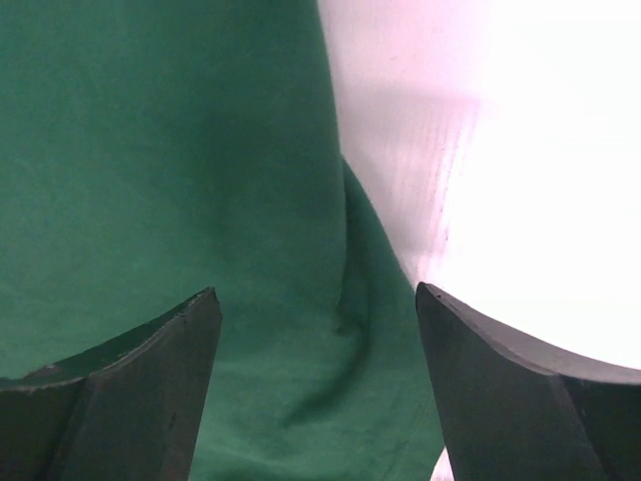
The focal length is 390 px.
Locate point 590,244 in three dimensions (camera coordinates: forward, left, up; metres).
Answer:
(0.193, -0.138, 0.003)

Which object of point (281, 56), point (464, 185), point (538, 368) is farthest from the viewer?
point (464, 185)

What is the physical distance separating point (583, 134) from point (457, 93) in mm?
63

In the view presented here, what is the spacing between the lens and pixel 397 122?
18.2cm

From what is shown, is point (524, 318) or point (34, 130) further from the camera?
point (524, 318)

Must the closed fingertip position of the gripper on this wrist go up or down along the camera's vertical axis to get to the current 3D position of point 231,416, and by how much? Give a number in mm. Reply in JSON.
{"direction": "down", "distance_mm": 76}

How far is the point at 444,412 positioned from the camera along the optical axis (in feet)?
0.38

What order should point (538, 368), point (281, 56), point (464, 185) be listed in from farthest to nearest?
point (464, 185)
point (281, 56)
point (538, 368)

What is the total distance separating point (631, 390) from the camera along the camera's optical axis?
0.05 m

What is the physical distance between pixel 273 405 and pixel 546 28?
0.750 feet

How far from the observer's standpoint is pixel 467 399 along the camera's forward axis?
0.10 m

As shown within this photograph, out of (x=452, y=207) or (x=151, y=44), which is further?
(x=452, y=207)

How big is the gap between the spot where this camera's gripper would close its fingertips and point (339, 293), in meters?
0.04

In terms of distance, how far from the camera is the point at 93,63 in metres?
0.15

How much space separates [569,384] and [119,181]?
0.604 ft

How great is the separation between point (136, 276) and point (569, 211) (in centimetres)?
21.9

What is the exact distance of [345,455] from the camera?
0.753 ft

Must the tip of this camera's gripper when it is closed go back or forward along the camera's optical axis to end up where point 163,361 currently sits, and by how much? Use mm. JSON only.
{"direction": "back", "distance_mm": 57}

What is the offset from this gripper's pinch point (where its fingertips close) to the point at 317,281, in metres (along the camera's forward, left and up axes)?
(0.039, -0.001, 0.002)

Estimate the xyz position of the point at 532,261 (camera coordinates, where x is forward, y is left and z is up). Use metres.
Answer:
(0.197, -0.110, -0.006)

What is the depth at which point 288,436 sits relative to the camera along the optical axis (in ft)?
0.73

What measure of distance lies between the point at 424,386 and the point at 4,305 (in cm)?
22.1

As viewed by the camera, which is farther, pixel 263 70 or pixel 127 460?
pixel 263 70

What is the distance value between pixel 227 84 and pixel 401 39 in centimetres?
8.0

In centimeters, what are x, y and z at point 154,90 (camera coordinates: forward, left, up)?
(16.0, 6.9, 6.7)

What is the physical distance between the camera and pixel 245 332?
0.20 metres

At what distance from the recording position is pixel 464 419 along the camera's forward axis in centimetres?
9.8
